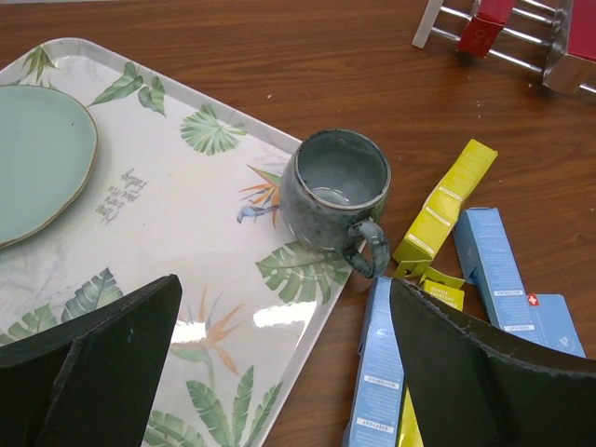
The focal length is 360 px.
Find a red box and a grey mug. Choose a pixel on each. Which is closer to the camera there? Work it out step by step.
Red box: pixel (482, 33), depth ≈ 44.2 cm
Grey mug: pixel (336, 179), depth ≈ 36.0 cm
Comparison: 36.0 < 44.2
Closer: grey mug
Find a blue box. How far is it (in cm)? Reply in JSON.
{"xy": [538, 318], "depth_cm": 31.0}
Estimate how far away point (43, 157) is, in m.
0.363
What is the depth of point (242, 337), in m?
0.311
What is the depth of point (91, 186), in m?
0.361
